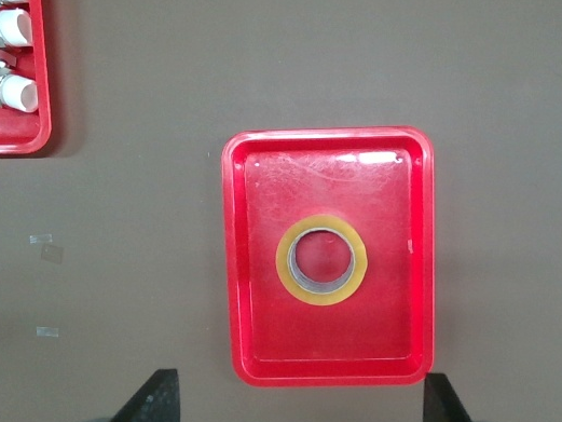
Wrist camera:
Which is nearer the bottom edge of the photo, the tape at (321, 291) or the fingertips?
The fingertips.
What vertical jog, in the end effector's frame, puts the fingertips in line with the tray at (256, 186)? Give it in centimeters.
7.3 up
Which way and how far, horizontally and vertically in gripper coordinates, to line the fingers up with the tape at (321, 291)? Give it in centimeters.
0.1 right, then 5.9 down
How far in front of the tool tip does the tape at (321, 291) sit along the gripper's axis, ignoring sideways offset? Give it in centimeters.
35.6
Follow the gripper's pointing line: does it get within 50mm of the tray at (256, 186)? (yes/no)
No.
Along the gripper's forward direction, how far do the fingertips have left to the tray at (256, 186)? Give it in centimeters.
40.3
